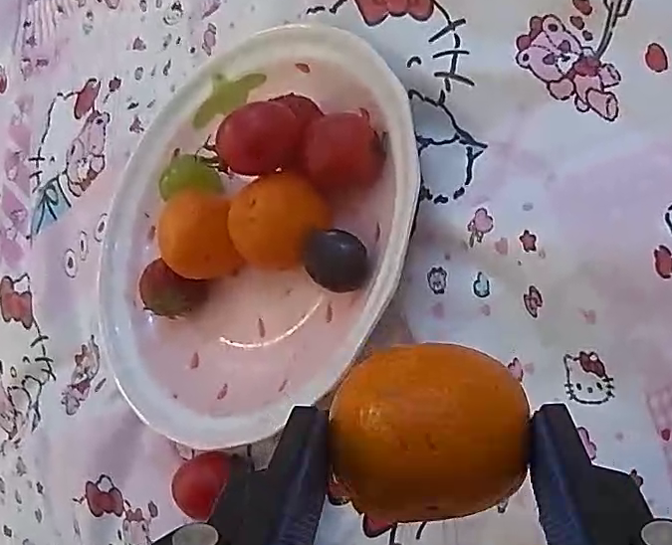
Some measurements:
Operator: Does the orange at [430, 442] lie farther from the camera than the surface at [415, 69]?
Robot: no
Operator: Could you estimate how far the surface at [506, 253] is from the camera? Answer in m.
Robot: 0.192
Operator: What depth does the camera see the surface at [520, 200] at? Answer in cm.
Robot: 19.7
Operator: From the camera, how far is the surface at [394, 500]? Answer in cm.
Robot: 11.6
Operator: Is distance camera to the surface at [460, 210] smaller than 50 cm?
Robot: yes
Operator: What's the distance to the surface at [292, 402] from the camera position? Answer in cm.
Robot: 22.9
